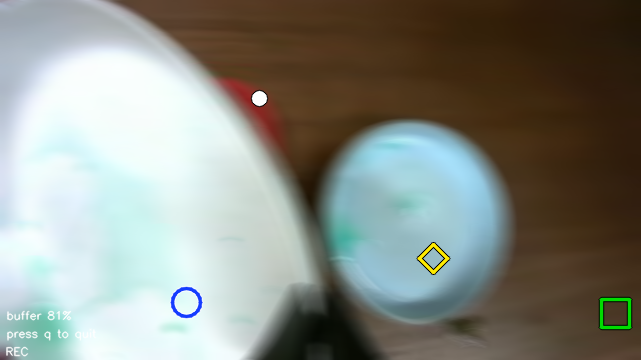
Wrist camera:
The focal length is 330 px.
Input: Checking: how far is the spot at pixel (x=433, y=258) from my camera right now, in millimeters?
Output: Around 318 mm.
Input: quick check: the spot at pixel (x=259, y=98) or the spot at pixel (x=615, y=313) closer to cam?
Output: The spot at pixel (x=259, y=98).
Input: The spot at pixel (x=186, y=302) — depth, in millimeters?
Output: Around 126 mm.
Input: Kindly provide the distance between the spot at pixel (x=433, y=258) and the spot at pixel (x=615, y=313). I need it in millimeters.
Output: Around 233 mm.
